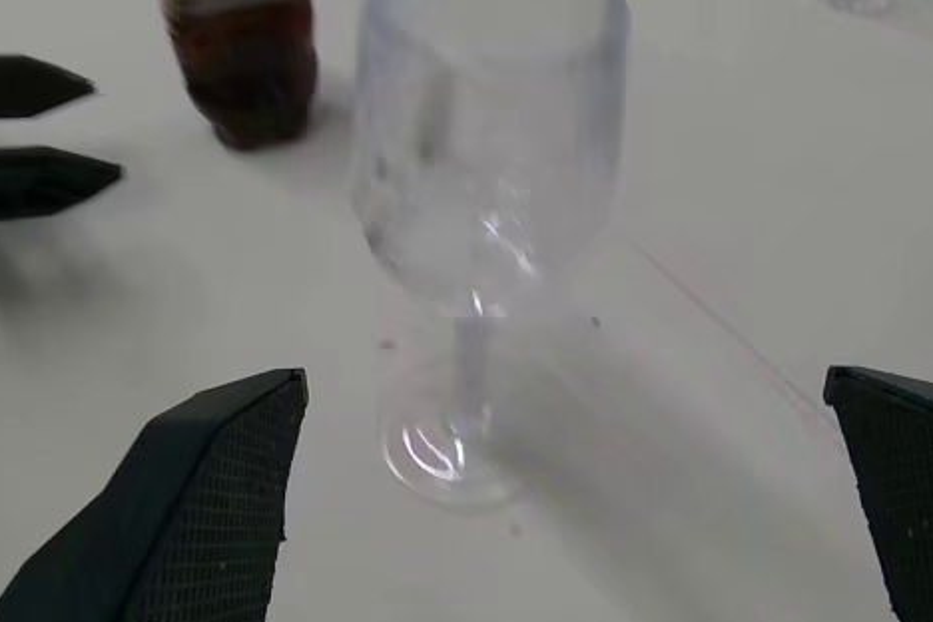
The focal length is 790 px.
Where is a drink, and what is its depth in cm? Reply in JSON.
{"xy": [244, 26], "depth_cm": 35.9}
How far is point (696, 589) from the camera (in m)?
0.270
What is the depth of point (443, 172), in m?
0.181
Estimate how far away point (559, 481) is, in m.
0.293
